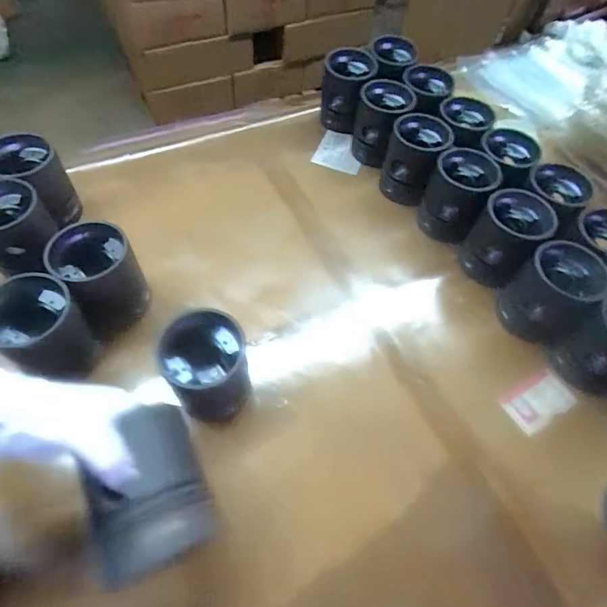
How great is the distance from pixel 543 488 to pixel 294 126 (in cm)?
72.2

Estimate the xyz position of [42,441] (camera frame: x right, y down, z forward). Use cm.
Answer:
(-18.1, 9.6, 29.1)

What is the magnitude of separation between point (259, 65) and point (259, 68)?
47 millimetres

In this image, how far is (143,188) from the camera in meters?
0.695

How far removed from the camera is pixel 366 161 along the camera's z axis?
76.7 cm

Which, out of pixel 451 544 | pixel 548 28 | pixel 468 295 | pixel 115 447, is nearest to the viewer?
pixel 115 447

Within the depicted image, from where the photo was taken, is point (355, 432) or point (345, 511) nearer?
point (345, 511)

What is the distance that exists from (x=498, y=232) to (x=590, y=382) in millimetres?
231

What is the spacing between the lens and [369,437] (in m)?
0.562

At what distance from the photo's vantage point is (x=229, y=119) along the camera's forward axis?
762mm

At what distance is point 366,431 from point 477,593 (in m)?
0.208

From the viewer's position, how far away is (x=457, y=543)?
0.489 meters

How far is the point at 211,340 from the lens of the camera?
455 millimetres

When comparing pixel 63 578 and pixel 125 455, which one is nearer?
pixel 125 455

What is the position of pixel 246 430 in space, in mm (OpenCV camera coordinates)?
(-70, 156, 511)

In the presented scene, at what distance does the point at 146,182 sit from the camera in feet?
2.289

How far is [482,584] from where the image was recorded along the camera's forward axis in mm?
457

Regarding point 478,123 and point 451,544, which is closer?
point 451,544

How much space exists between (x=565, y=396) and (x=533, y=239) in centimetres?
20.8

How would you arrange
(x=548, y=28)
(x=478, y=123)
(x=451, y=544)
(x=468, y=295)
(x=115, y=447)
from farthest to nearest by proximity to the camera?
1. (x=548, y=28)
2. (x=478, y=123)
3. (x=468, y=295)
4. (x=451, y=544)
5. (x=115, y=447)

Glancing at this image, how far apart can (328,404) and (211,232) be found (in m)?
0.338

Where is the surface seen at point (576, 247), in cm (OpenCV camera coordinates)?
(35.2, -7.2, 53.9)

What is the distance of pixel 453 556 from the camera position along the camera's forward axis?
0.483m
